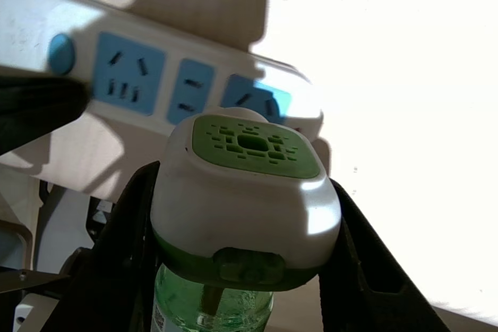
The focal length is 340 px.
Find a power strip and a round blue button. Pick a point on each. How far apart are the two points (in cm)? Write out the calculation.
Power strip: pixel (163, 75), depth: about 18.5 cm
Round blue button: pixel (61, 45), depth: about 18.3 cm
Offset across the image: about 5.7 cm
Depth offset = 18.5 - 18.3 = 0.2 cm
Distance = sqrt(offset across the image^2 + depth offset^2) = sqrt(5.7^2 + 0.2^2) = 5.7 cm
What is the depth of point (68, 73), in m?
0.19
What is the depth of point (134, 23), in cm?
17.5
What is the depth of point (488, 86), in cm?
19.1
